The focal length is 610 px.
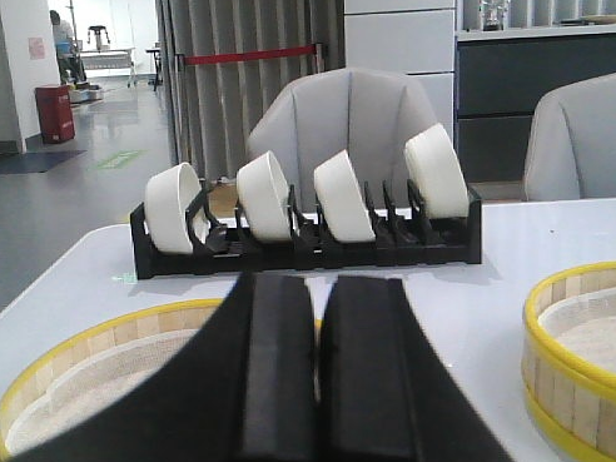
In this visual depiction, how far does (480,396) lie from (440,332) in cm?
10.0

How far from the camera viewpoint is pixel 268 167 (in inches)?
28.79

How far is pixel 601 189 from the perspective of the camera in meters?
1.044

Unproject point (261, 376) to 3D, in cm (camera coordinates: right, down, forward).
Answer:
(-0.6, 2.0, 8.7)

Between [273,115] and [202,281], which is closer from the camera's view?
[202,281]

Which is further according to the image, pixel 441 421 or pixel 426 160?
pixel 426 160

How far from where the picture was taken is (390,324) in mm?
99

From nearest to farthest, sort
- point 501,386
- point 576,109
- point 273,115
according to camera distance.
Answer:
1. point 501,386
2. point 576,109
3. point 273,115

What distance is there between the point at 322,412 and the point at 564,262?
685mm

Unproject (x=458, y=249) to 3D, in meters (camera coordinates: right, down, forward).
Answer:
(0.173, 0.021, 0.706)

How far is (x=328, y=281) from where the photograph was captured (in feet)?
2.259

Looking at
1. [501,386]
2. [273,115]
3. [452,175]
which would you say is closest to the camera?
[501,386]

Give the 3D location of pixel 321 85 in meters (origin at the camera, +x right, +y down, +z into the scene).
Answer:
(0.034, -0.376, 1.564)

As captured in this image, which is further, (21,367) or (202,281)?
(202,281)

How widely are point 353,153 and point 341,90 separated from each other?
0.167 metres

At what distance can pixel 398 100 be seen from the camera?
1504mm

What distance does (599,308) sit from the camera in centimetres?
51.4

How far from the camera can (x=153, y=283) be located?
2.346 ft

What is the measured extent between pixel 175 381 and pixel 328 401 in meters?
0.020

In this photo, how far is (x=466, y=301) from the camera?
0.624 metres

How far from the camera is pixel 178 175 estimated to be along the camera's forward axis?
2.385ft

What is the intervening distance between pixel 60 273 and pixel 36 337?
0.168 meters

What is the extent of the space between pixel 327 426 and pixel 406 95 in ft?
4.866
